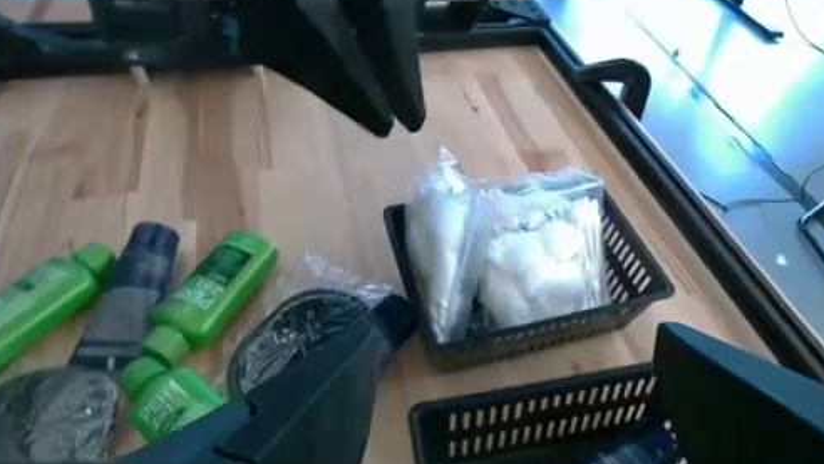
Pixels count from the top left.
**Question:** If air were blown at the bright green plastic PERT bottle at (12,322) from the photo's middle outward, which way would the bright green plastic PERT bottle at (12,322) be pushed, right or left?
**Answer:** left

**Question:** Would the bright green plastic PERT bottle at (12,322) survive a crop that discards the right half of the image?
**Answer:** yes

